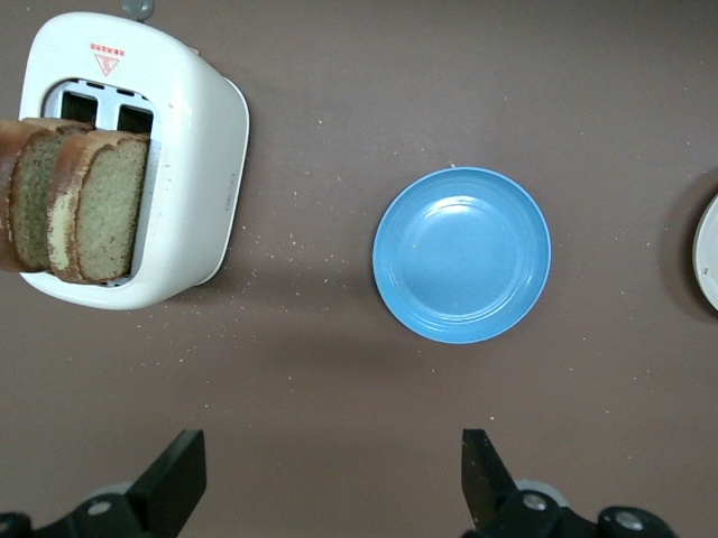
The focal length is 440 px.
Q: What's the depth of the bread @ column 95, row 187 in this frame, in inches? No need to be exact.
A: 11
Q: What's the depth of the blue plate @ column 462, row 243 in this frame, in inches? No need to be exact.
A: 20
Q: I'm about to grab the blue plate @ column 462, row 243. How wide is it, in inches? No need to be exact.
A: 8
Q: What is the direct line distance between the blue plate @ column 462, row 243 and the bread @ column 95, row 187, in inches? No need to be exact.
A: 14
